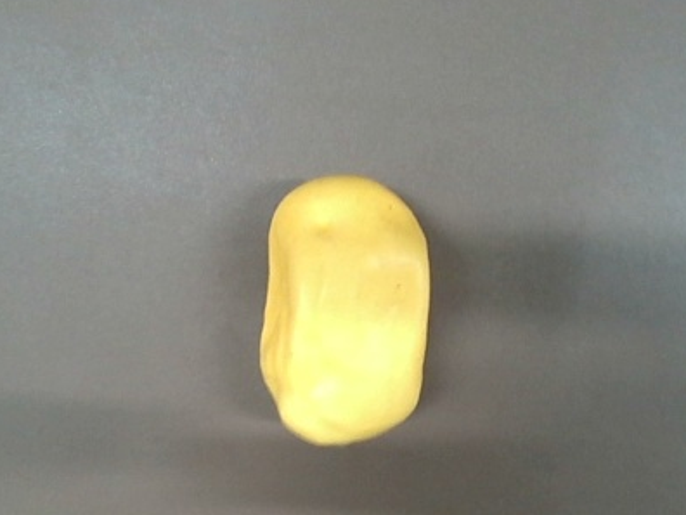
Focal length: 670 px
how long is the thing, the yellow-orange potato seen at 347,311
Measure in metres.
0.079 m
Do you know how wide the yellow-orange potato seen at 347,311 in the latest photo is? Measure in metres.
0.047 m
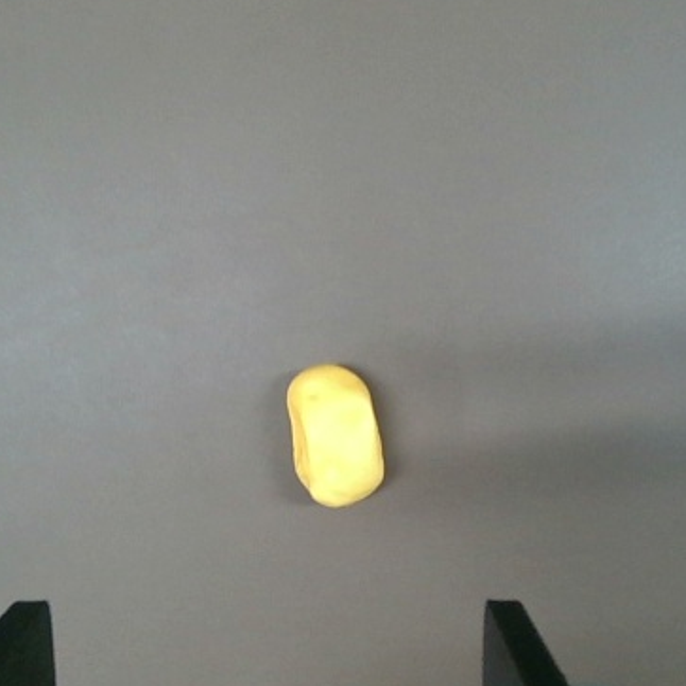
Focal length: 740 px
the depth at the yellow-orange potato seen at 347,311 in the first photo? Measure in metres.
0.185 m
